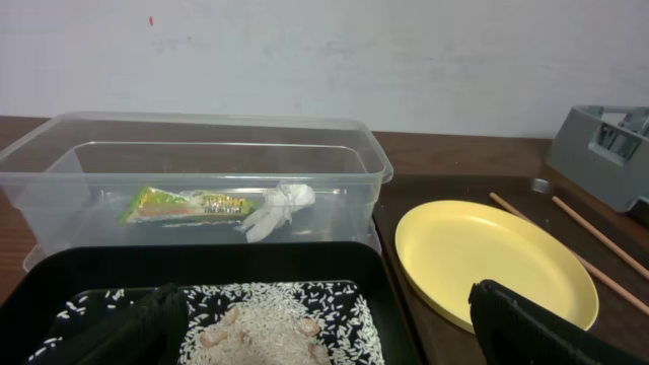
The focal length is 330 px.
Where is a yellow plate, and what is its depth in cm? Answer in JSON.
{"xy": [467, 243], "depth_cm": 36.0}
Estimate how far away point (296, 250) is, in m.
0.285
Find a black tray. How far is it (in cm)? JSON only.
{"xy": [84, 269], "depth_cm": 26.1}
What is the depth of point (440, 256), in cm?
33.8
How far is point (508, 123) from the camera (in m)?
0.638
